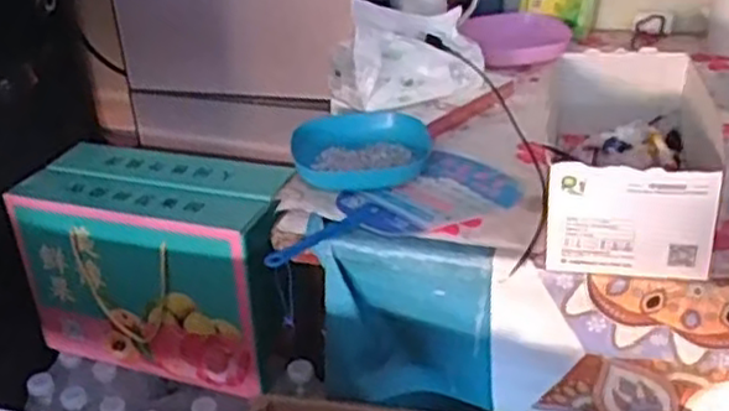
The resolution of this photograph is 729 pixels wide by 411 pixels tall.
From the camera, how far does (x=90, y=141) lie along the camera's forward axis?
109.0 centimetres

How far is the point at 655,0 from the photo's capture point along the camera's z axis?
123.7 cm

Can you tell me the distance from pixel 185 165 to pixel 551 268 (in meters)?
0.508

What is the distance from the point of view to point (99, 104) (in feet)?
3.778

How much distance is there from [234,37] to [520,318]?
461 millimetres

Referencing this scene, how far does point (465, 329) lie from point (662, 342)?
159 millimetres

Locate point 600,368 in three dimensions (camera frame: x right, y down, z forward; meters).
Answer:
(0.200, 0.138, 0.722)

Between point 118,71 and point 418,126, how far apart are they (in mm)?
430

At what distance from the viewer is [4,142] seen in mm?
958

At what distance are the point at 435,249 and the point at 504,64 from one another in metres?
0.390

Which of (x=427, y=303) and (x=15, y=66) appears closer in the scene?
(x=427, y=303)

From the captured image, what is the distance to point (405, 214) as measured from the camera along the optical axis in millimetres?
749

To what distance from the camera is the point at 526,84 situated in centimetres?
99.8

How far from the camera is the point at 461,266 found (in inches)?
27.95

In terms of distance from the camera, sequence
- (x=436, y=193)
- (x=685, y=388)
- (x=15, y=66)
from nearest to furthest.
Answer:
1. (x=685, y=388)
2. (x=436, y=193)
3. (x=15, y=66)

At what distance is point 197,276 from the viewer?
920 mm

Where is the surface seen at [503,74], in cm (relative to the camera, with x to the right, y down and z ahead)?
(16.7, -15.8, 102.2)

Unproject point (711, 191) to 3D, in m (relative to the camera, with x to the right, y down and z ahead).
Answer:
(0.248, -0.010, 0.615)

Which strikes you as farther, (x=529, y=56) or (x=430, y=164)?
(x=529, y=56)

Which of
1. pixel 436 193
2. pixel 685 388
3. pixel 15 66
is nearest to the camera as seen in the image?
pixel 685 388

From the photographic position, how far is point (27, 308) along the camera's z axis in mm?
1014

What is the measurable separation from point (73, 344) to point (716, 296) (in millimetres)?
759
